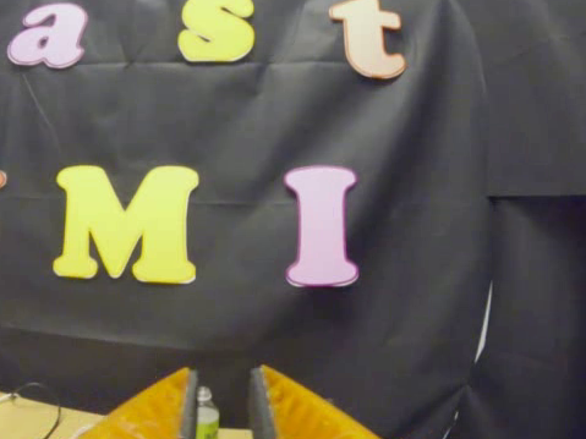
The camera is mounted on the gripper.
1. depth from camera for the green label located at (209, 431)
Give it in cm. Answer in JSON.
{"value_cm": 60.1}
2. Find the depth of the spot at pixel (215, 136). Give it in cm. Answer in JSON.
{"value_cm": 90.2}
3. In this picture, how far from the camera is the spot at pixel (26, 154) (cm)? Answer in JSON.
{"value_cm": 80.0}
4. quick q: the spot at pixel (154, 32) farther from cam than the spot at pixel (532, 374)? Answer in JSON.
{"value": true}
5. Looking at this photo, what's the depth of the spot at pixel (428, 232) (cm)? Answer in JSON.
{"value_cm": 93.1}
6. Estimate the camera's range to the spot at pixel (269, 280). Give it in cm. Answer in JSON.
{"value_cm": 90.0}
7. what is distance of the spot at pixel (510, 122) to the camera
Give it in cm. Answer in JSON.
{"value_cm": 85.1}
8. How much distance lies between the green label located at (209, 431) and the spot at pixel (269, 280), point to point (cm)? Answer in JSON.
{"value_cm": 41.1}
